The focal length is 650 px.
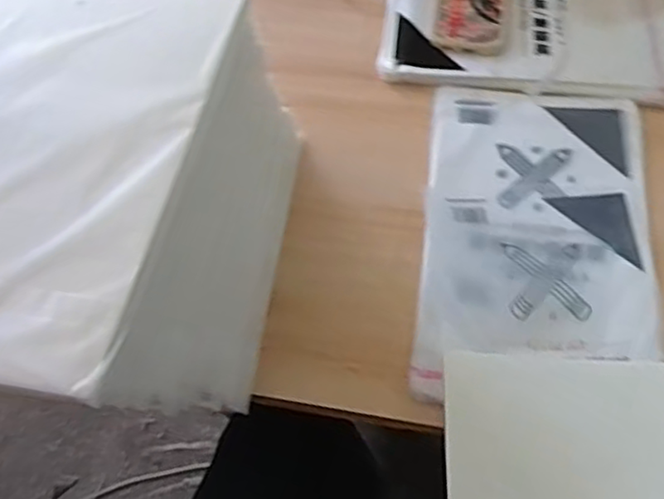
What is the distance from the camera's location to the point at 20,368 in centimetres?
31.2

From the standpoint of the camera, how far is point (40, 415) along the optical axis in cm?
139.1

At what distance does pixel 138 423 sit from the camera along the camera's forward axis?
4.486 ft

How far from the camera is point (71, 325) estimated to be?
0.32m

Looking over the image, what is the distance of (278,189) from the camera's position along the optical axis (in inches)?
23.42

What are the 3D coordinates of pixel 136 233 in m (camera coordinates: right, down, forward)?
(-0.098, -0.011, 0.343)

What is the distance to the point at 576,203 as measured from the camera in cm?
60.7

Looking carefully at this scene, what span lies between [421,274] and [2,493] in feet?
3.52

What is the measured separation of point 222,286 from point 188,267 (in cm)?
7.3

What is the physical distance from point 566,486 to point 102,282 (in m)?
0.36

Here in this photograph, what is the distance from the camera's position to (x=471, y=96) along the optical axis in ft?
2.18

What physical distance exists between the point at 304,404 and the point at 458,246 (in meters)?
0.19

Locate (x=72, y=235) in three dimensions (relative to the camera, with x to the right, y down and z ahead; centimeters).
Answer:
(-13.0, -1.0, 34.6)

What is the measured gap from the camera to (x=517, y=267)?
576mm

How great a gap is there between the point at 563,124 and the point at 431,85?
0.472 ft

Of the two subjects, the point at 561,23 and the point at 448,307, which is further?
the point at 561,23

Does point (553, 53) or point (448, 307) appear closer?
point (448, 307)

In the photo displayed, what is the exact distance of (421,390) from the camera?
0.55m

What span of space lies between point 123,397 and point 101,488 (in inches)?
43.24

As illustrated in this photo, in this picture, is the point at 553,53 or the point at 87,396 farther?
the point at 553,53

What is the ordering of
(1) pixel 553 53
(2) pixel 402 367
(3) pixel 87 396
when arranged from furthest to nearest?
(1) pixel 553 53 > (2) pixel 402 367 > (3) pixel 87 396

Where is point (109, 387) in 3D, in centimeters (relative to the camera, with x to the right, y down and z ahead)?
(-10.0, 6.0, 32.3)

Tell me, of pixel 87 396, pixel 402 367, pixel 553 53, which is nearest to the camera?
pixel 87 396
